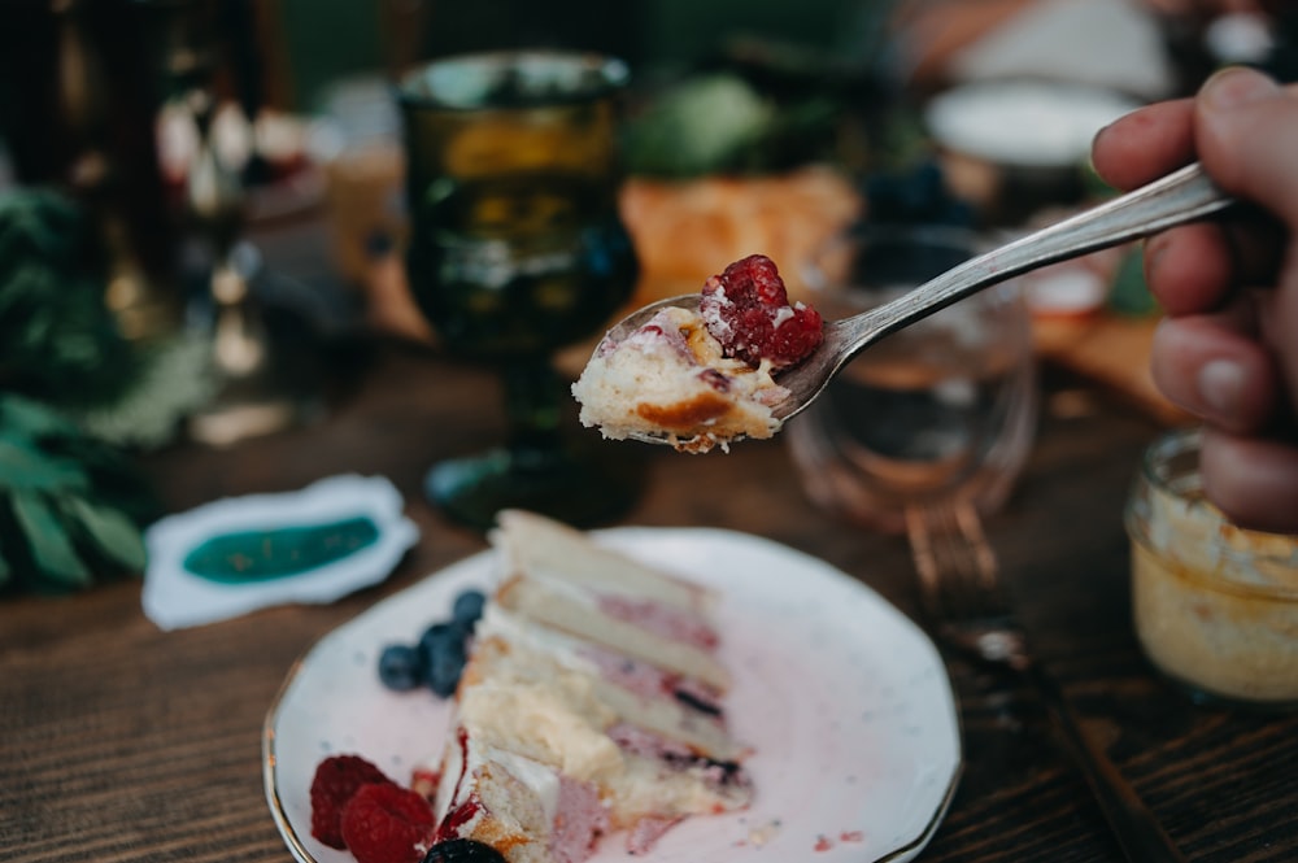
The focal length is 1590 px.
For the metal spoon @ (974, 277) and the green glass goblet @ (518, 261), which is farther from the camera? That would be the green glass goblet.
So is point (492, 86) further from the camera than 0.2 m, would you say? yep
